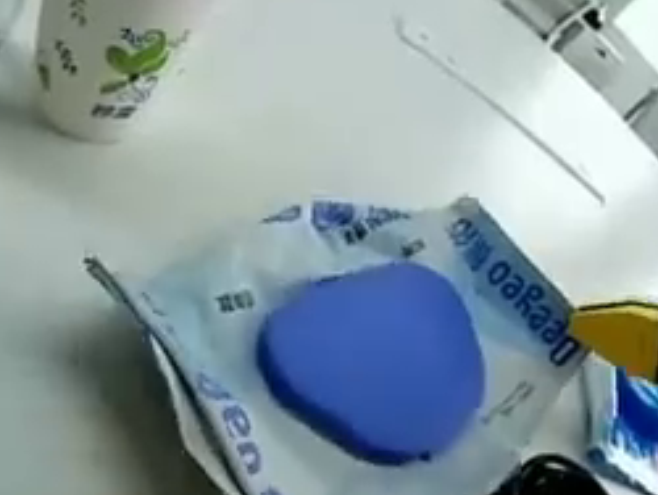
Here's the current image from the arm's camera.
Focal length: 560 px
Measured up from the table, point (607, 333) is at 5.9 cm.
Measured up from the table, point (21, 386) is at 0.0 cm.
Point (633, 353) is 6.6 cm above the table.
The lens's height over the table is 14.1 cm.
